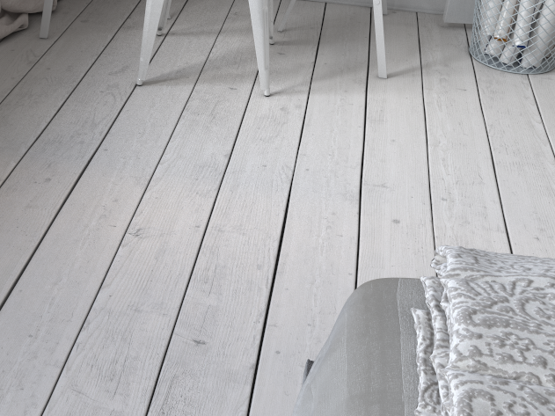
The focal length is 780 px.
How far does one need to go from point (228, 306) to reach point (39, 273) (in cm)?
41

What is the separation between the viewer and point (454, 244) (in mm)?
1824

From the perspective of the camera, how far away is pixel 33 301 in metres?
1.54

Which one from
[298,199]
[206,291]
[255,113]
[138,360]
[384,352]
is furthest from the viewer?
[255,113]

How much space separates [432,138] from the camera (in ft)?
7.31

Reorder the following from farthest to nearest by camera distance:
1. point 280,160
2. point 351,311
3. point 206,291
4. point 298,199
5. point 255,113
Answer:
point 255,113
point 280,160
point 298,199
point 206,291
point 351,311

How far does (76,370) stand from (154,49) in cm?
143

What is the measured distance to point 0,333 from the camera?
1458 mm

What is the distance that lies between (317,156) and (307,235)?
36 cm

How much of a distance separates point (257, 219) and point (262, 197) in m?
0.09

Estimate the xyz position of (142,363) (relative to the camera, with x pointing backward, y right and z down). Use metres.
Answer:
(-1.43, -0.25, 0.29)

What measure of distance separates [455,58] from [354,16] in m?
0.46

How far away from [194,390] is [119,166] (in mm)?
767

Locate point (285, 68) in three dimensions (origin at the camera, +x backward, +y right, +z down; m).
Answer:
(-2.54, 0.02, -0.45)

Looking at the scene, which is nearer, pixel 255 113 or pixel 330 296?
pixel 330 296

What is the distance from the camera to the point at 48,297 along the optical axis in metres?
1.55

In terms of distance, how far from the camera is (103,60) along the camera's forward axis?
8.13 ft

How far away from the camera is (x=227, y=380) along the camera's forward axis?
1420 millimetres

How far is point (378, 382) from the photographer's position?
2.44 feet

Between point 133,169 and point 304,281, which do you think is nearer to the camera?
point 304,281

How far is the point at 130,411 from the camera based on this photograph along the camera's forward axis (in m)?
1.34

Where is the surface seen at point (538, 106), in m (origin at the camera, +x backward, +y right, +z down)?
(-2.45, 0.80, -0.31)
